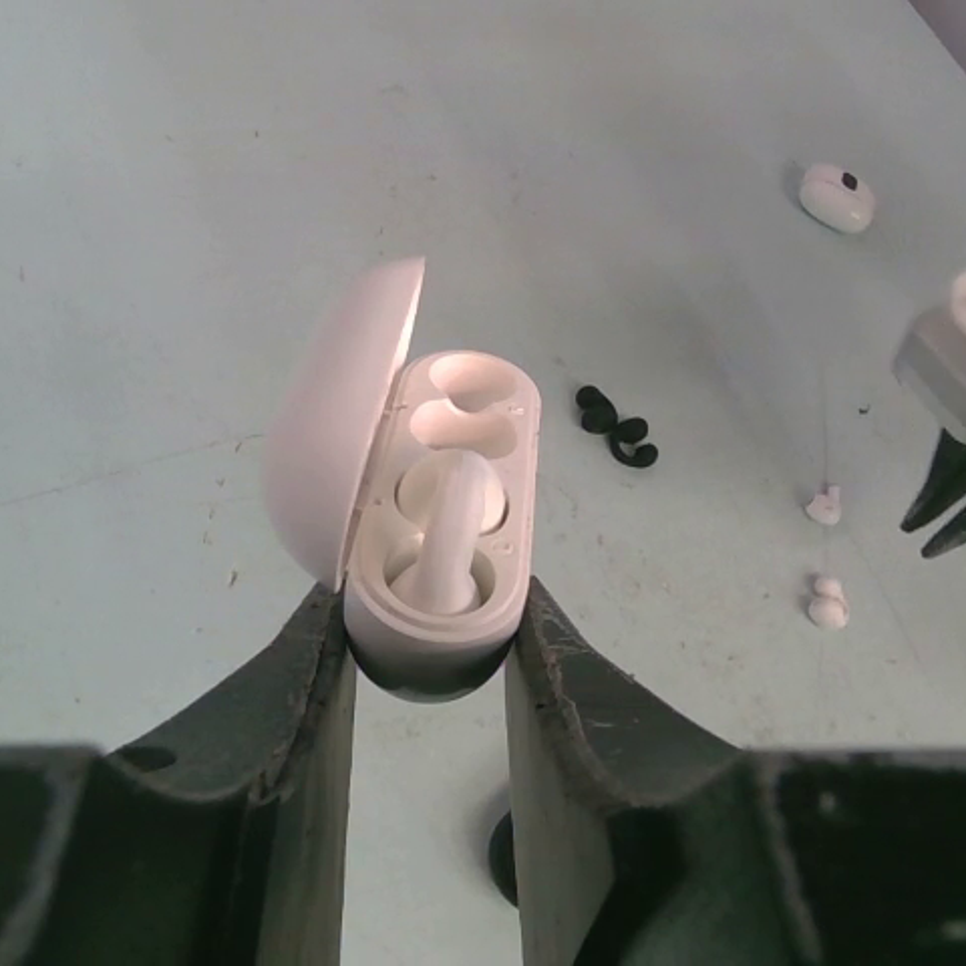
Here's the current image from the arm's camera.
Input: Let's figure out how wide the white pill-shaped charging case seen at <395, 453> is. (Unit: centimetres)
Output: 3.9 centimetres
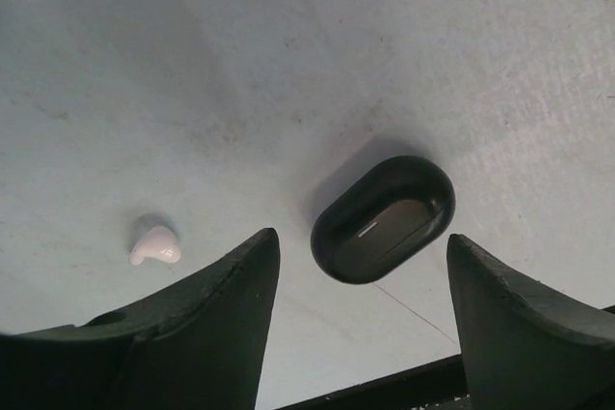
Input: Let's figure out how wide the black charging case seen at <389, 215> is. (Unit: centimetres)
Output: 3.8 centimetres
